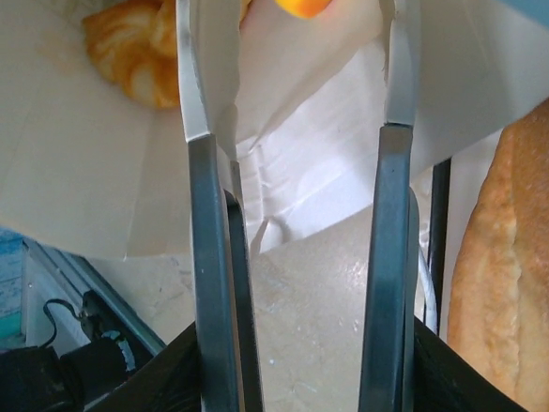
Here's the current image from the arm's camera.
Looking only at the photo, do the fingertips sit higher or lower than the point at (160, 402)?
higher
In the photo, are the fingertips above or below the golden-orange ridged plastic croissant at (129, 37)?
below
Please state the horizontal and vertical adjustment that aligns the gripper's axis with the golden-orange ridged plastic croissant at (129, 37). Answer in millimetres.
97 left, 61 up
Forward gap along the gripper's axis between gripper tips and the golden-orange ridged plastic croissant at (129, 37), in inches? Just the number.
5.9
